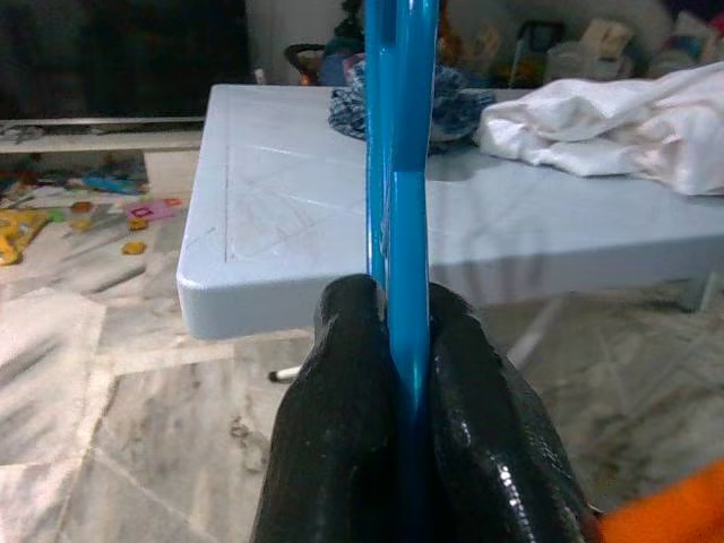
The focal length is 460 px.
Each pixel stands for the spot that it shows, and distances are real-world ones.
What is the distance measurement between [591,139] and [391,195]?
0.494m

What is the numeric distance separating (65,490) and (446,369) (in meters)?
1.131

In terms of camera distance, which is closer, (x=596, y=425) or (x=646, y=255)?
(x=646, y=255)

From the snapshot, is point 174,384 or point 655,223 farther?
point 174,384

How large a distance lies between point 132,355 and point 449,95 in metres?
1.114

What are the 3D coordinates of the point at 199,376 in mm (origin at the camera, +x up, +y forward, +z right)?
(-273, 1200, -430)

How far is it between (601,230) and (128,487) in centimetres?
99.5

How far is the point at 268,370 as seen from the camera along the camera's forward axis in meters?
1.228

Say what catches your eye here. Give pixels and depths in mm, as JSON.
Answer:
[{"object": "blue bar", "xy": [396, 227], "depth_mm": 81}]

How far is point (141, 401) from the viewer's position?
1.119 meters

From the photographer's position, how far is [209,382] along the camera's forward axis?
3.868 ft

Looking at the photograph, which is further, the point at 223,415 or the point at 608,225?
the point at 223,415

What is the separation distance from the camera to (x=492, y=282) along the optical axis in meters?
0.335

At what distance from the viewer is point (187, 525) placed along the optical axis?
868mm

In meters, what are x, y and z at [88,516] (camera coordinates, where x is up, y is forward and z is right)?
(-0.469, 0.874, -0.526)

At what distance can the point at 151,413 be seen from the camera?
108.9 centimetres

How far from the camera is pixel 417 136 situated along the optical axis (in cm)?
8.1

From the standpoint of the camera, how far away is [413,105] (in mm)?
77
